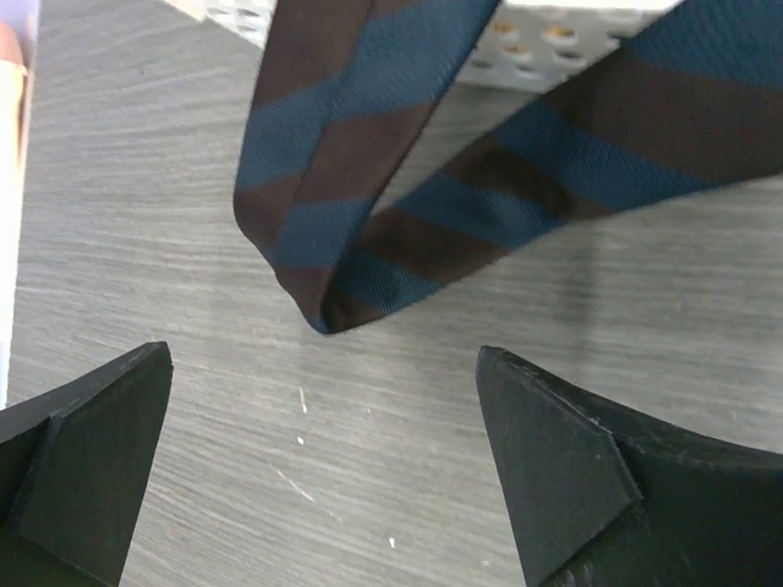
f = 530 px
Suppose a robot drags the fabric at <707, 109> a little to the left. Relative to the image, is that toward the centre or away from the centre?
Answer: toward the centre
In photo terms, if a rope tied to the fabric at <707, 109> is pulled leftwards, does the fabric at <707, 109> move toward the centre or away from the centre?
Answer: toward the centre
